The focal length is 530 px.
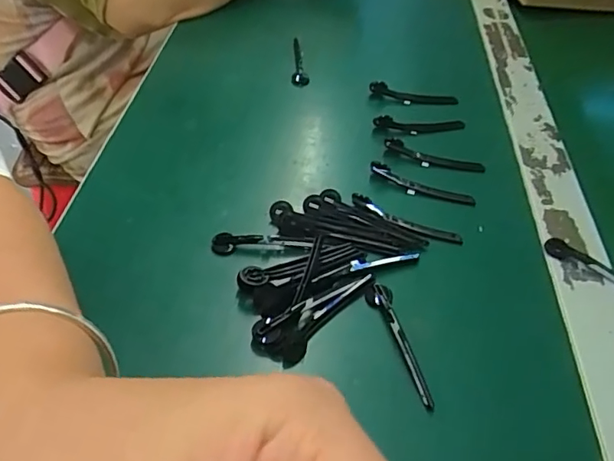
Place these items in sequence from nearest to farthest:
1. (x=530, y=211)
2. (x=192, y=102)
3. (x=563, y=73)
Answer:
(x=530, y=211) < (x=192, y=102) < (x=563, y=73)

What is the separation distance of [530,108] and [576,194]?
0.10 m

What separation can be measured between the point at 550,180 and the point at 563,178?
1.2 cm

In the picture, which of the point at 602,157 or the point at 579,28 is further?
the point at 602,157

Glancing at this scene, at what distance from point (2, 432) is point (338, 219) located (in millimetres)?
228

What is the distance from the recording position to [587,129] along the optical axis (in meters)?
0.77

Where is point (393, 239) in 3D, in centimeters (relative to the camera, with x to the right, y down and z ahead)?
(5.3, 0.5, 32.4)

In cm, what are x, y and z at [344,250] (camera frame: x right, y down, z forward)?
(2.2, 1.2, 31.4)

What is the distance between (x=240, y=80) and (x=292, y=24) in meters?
0.16

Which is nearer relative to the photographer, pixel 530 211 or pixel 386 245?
pixel 386 245

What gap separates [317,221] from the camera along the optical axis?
32.9 centimetres

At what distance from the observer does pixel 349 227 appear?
328 millimetres

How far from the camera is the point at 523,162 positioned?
393 millimetres

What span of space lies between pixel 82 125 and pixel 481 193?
535 mm

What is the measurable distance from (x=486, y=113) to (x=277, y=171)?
0.19 m

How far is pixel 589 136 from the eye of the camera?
30.87 inches

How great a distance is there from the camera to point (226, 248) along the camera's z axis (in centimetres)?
31.7

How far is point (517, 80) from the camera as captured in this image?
0.47 metres

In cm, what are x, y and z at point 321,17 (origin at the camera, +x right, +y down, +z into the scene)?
(1.6, -24.5, 60.9)

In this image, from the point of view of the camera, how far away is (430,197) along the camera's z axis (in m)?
0.36

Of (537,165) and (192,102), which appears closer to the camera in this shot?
(537,165)

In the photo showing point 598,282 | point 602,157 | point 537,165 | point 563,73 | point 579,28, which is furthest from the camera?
point 602,157

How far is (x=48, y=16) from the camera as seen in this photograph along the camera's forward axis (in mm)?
612
